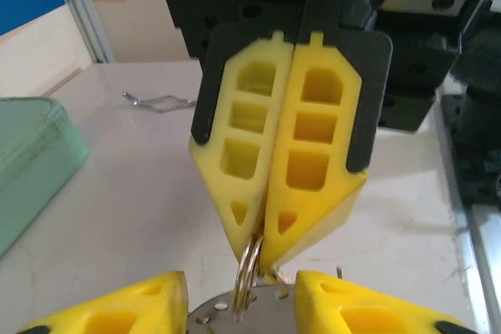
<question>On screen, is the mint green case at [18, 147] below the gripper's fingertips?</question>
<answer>No.</answer>
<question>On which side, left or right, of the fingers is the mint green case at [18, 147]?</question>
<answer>With respect to the fingers, the mint green case at [18, 147] is located on the left.</answer>
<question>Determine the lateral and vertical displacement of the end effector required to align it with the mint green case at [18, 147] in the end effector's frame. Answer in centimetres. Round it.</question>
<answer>To line the gripper up with the mint green case at [18, 147] in its own frame, it should move 26 centimetres to the left and 9 centimetres down.</answer>
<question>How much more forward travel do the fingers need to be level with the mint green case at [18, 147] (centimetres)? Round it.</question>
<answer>In the gripper's forward direction, the gap from the tips to the mint green case at [18, 147] measures 30 centimetres.</answer>
